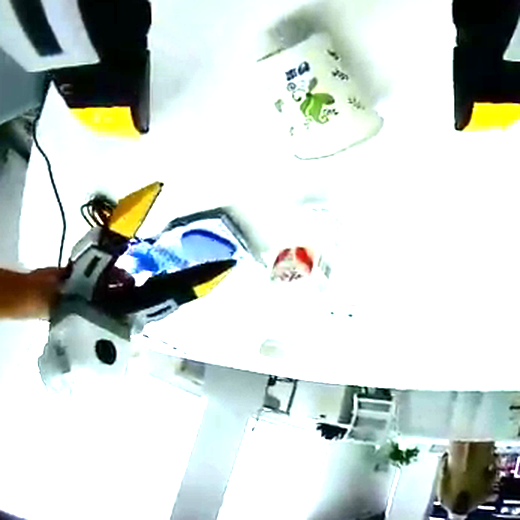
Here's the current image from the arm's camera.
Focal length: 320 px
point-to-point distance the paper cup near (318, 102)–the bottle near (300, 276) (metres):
0.162
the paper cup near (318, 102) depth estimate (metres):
0.180
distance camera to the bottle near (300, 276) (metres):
0.296
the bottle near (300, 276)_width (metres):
0.060
